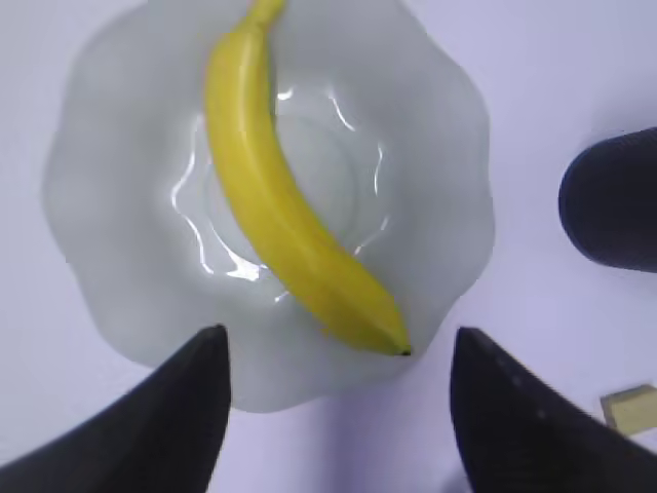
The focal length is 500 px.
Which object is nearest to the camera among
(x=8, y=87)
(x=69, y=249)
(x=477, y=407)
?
(x=477, y=407)

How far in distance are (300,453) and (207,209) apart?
15.1cm

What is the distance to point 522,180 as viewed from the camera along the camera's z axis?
11.65 inches

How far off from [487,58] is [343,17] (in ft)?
0.337

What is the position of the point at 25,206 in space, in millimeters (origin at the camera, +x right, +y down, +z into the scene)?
(-165, -11, 277)

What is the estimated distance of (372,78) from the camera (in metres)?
0.251

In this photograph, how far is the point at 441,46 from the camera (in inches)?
11.36

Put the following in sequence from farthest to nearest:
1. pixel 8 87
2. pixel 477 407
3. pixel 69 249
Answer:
pixel 8 87, pixel 69 249, pixel 477 407

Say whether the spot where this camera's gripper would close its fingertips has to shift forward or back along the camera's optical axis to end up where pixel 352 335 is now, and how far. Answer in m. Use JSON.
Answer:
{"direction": "forward", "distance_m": 0.131}

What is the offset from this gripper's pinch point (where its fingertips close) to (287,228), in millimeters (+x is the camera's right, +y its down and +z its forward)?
(-23, -35, 130)

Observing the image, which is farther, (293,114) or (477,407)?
(293,114)

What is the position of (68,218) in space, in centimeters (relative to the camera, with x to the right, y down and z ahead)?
(-12.5, -0.4, 24.3)

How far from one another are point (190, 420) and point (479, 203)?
23.8 cm

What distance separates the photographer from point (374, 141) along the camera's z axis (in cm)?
27.8

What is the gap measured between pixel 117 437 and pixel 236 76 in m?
0.196

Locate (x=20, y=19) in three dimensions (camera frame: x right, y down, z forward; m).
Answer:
(-0.164, -0.111, 0.270)

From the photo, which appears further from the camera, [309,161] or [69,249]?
[309,161]

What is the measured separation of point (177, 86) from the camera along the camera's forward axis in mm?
255

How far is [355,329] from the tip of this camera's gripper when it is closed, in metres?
0.130

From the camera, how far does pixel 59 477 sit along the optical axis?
0.063m

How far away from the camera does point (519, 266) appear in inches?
11.75

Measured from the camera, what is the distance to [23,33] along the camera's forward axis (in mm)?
271

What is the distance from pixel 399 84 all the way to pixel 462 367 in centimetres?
16.8

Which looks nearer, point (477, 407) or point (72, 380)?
point (477, 407)

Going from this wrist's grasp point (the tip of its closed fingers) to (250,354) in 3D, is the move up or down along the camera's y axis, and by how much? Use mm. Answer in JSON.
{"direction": "down", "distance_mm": 33}

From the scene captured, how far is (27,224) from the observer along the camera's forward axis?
27.8 cm

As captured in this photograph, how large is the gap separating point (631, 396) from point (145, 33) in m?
0.331
